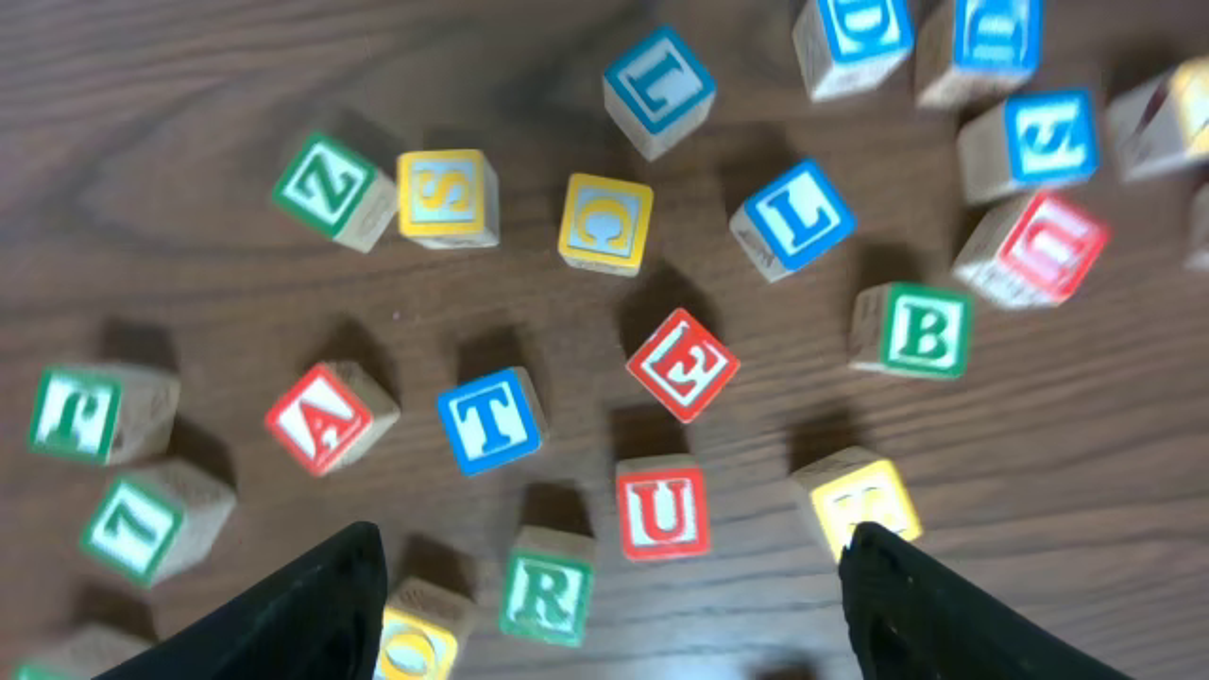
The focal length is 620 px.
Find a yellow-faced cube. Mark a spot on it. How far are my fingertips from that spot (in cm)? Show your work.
Where the fingertips would meet: pixel (603, 557), depth ≈ 9.5 cm
Yellow-faced cube: pixel (607, 214), depth ≈ 21.6 cm
Ahead = object depth − fingertip depth = 21.6 − 9.5 = 12.1 cm
Right of the fingertips ≈ 0.0 cm
Down from the fingertips ≈ -7.8 cm
Distance = √(ahead² + right² + down²) = √(12.1² + 0.0² + (-7.8)²) = 14.4 cm
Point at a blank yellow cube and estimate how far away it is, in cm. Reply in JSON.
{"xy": [851, 490], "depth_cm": 21.3}
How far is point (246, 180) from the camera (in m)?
0.249
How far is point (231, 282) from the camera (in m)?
0.247
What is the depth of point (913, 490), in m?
0.243
